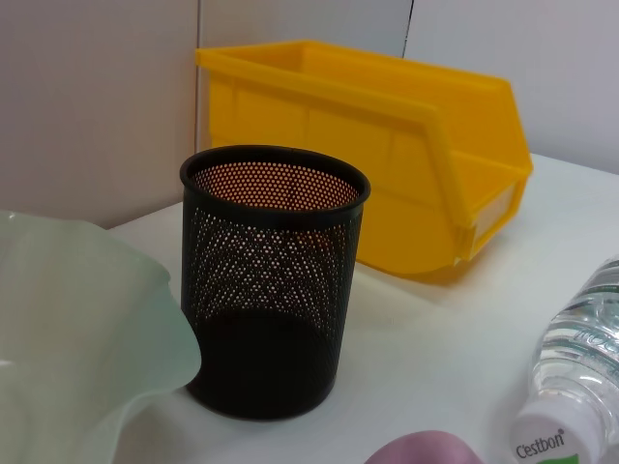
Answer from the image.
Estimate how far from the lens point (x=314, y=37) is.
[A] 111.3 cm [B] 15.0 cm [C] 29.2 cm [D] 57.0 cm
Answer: D
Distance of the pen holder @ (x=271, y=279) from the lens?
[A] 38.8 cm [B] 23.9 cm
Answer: B
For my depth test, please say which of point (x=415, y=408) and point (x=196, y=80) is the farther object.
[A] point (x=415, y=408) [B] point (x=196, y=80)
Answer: B
